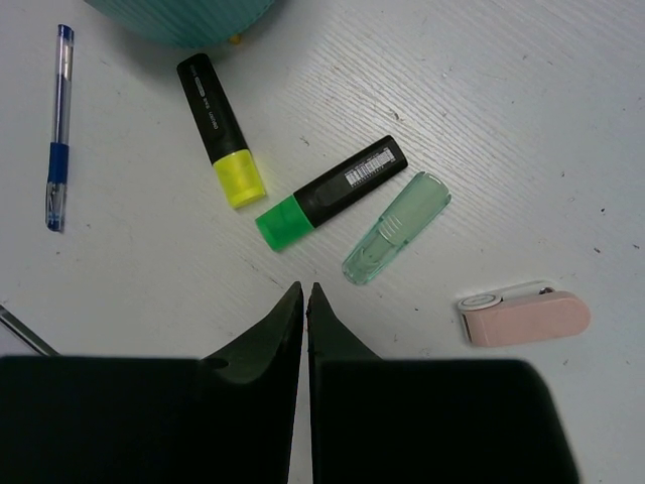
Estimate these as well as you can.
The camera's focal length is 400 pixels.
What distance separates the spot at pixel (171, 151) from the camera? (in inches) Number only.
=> 11.1
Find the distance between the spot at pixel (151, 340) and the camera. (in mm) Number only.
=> 298
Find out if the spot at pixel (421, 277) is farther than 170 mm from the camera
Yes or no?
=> Yes
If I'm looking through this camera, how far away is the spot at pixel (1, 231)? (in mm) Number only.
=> 311
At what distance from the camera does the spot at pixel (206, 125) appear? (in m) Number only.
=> 0.264
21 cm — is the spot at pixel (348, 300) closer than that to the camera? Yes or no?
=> No
